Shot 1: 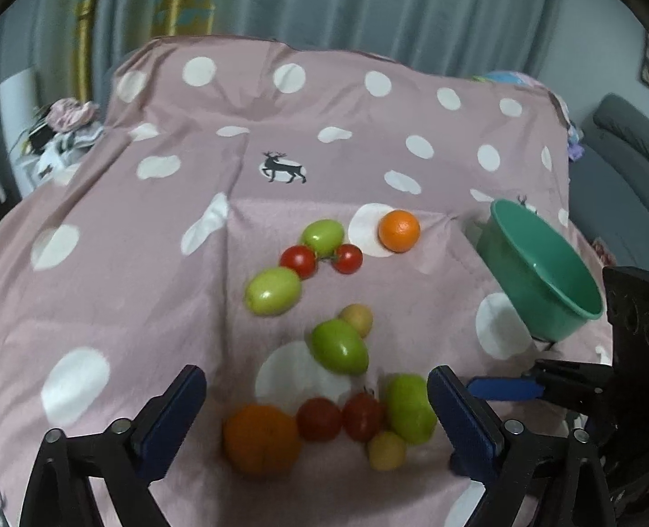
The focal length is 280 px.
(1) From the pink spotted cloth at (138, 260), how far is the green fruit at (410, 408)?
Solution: 26.2 cm
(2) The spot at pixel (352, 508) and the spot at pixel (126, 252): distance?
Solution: 28.7 cm
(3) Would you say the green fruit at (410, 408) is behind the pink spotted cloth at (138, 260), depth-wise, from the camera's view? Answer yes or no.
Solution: No
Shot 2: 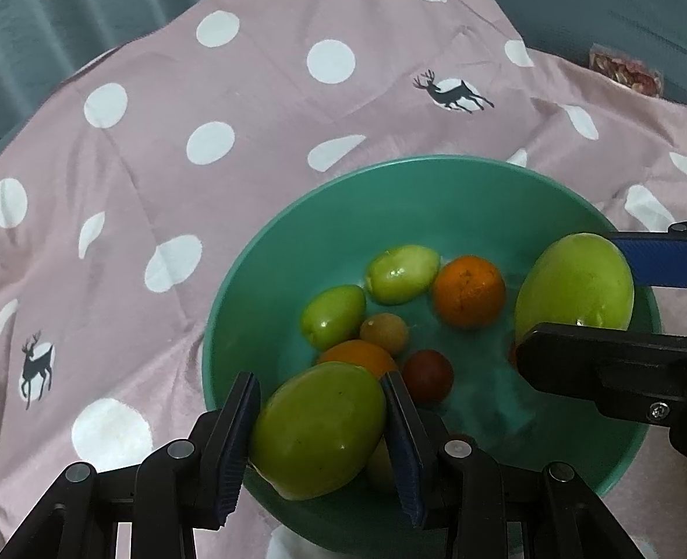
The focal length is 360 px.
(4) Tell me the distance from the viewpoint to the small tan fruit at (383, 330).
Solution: 19.9 cm
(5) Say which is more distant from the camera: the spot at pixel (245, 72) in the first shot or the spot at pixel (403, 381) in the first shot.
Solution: The spot at pixel (245, 72) in the first shot
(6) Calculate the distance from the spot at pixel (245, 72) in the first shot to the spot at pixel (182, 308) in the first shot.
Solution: 51.6 cm
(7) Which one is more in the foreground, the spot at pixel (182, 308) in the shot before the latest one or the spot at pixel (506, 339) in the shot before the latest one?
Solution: The spot at pixel (182, 308) in the shot before the latest one
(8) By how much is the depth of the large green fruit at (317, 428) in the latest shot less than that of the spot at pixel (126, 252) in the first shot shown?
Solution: 13.9 cm
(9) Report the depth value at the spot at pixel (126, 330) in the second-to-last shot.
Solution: 17.3 cm
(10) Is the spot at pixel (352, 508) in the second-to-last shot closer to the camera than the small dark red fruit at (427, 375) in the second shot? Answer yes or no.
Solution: Yes
